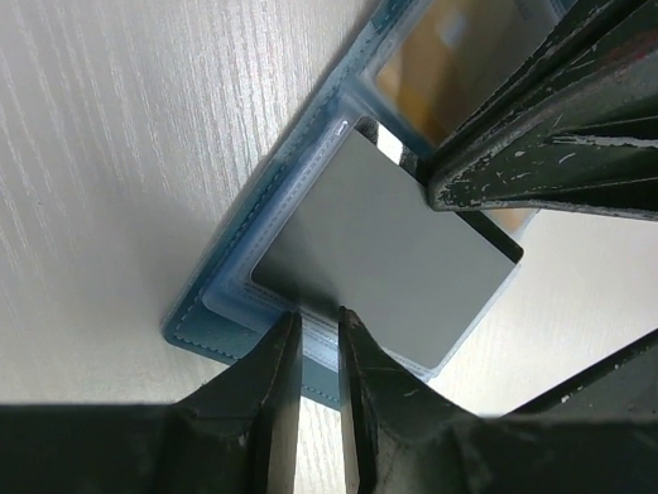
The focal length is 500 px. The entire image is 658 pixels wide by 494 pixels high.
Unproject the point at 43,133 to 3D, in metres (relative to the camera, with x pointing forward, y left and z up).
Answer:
(0.102, 0.060, 0.024)

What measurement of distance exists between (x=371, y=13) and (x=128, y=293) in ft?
0.318

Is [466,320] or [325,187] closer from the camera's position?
[325,187]

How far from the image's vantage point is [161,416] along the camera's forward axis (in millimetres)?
34

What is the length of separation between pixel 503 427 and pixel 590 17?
11.4 cm

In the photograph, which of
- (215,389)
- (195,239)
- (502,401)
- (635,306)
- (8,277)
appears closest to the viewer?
(215,389)

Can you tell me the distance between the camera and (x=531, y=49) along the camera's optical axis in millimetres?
156

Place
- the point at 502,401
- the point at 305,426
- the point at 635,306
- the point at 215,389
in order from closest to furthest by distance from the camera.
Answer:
the point at 215,389 < the point at 305,426 < the point at 502,401 < the point at 635,306

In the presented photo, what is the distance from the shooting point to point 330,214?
0.140 metres

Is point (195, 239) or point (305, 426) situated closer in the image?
point (195, 239)

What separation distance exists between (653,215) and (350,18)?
9.4cm

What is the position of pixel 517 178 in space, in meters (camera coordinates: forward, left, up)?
(0.136, -0.051, 0.018)

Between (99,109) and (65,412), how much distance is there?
0.293ft

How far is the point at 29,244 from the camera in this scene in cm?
10.9

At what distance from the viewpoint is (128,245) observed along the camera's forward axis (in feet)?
0.395

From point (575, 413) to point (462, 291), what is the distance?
0.171 meters

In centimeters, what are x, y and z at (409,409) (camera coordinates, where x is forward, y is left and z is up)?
(7.5, -1.2, -2.5)

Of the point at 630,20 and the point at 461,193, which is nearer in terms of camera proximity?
the point at 630,20

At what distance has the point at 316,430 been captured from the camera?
18.1cm

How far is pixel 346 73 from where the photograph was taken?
13.2cm

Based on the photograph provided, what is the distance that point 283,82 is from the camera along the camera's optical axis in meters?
0.126

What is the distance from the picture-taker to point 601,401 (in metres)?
0.300

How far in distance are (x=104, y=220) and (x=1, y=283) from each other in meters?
0.026
